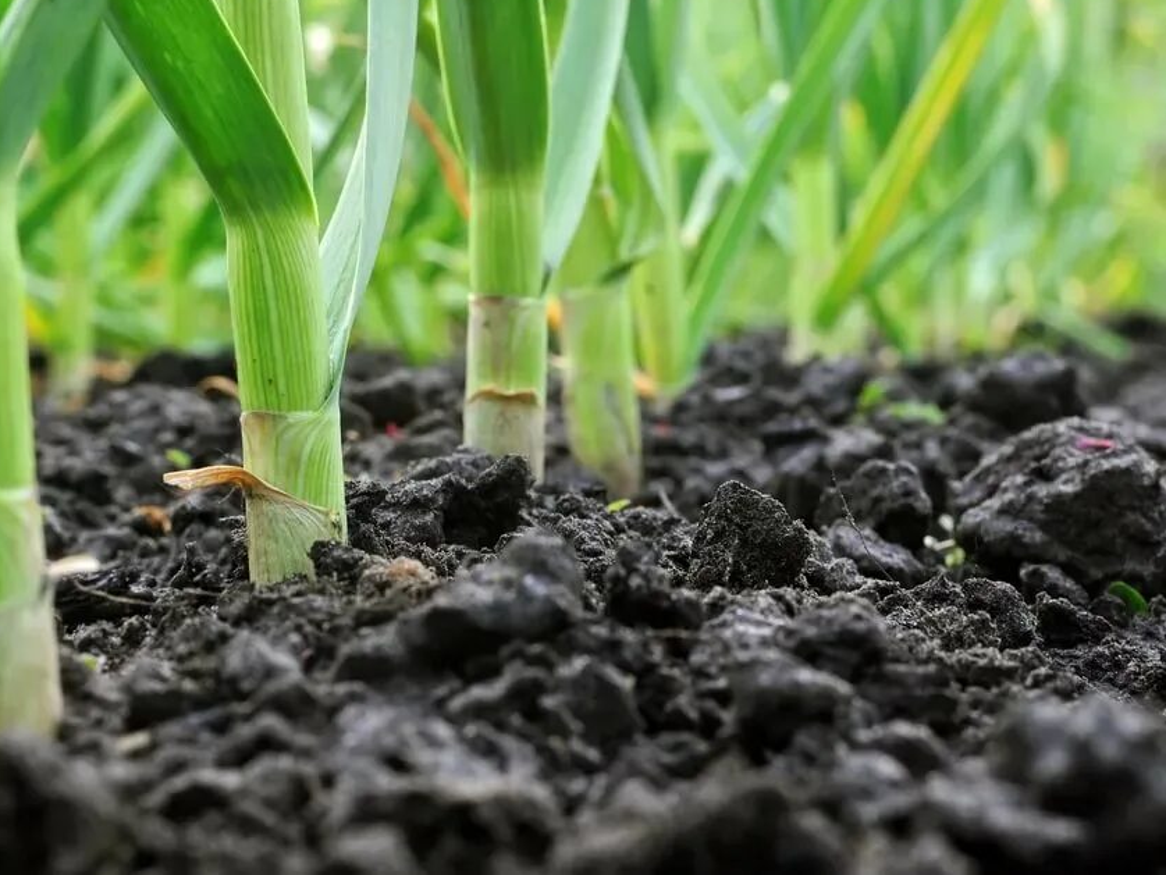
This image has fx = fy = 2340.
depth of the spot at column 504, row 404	513 millimetres.
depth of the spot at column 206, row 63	398 millimetres.
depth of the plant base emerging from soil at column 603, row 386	575 millimetres.
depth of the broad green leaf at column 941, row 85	680 millimetres.
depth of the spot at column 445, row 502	470 millimetres.
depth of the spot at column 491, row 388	511 millimetres.
